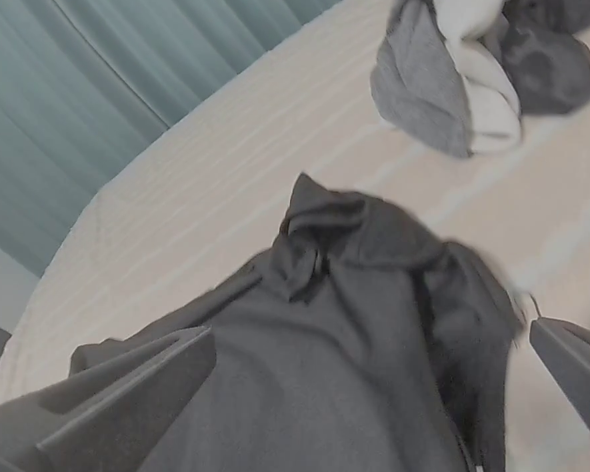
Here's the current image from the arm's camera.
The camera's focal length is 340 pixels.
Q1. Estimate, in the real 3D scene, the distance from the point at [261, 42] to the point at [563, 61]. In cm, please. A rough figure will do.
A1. 141 cm

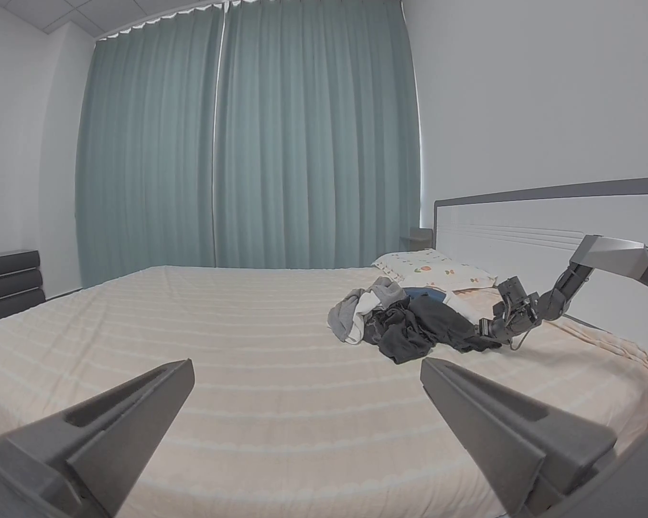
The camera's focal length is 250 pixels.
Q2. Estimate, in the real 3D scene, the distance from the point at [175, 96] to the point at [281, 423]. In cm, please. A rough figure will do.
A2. 249 cm

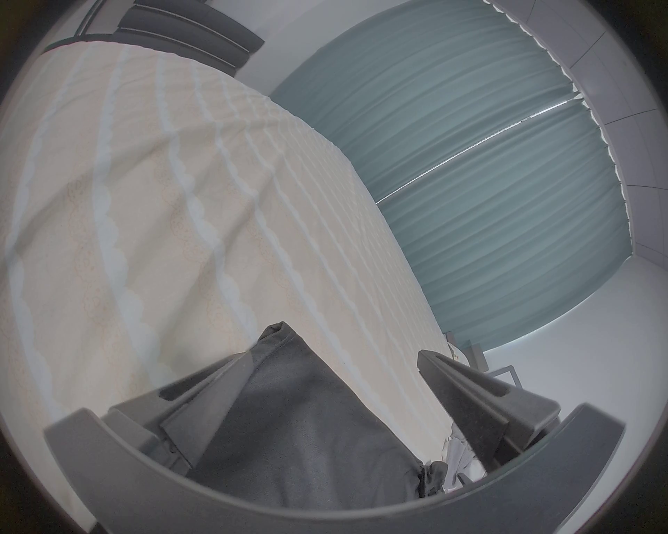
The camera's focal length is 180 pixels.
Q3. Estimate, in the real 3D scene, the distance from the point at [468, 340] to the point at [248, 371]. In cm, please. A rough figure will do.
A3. 197 cm

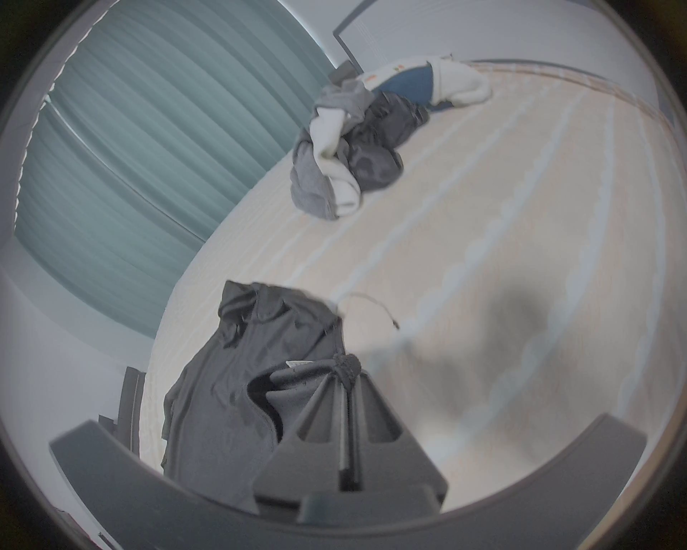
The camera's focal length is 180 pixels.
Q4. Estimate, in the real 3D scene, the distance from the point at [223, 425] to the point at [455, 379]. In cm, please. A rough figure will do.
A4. 26 cm

